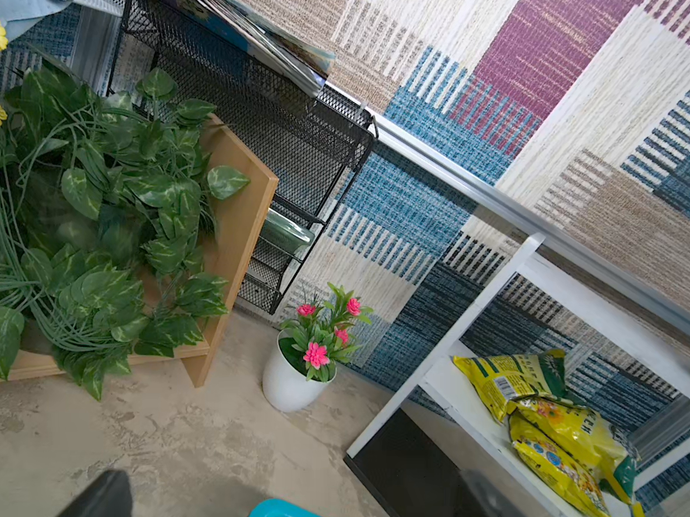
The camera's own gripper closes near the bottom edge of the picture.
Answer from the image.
Relative to my fingertips, how far to the side is the yellow fertilizer bag near <559, 470>? -> 0.281 m to the right
How far ahead of the fingertips, along the gripper's axis, is the yellow fertilizer bag near <559, 470>? -> around 0.215 m
